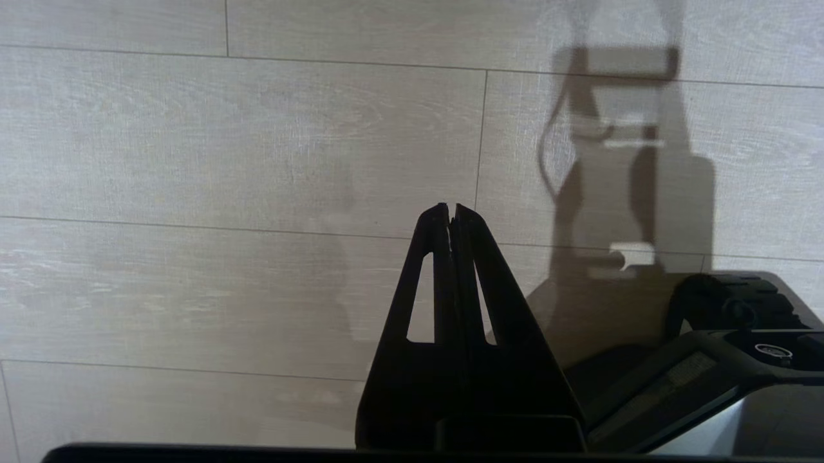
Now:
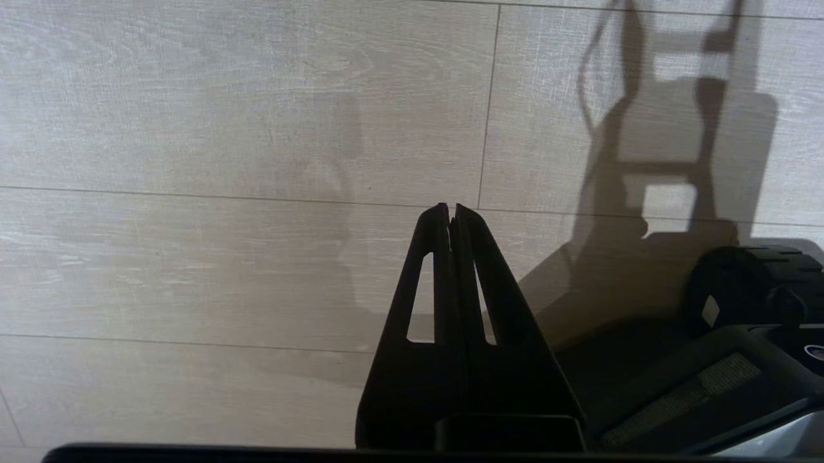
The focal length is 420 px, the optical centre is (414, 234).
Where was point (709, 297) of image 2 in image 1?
[684, 320]
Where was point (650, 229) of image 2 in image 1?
[627, 261]
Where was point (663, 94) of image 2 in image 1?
[627, 142]
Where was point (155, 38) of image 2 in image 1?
[201, 95]
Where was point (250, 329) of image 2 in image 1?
[260, 356]
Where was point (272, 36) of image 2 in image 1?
[299, 94]
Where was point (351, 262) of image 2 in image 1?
[358, 290]
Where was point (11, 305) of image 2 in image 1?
[39, 330]
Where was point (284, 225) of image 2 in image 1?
[298, 255]
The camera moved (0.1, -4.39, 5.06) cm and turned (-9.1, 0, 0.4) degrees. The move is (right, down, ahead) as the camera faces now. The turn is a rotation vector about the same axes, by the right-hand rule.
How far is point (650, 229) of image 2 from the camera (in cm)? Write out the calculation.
In image 1: (627, 261)
Lens distortion: small
Corrected for the turn = (627, 261) rotated by (9.1, 0, -0.4) degrees = (628, 193)
Parallax in y = 193 - 229 = -36 px
Pixels from centre = 193 - 234 = -41 px
Depth = (focal length × move down - pixels from centre × move ahead) / parallax = (420 × (-4.39) - (-41) × 5.06) / (-36) = (-1843.8 - (-207.46)) / (-36) = -1636.34 / (-36) = 45.5 cm
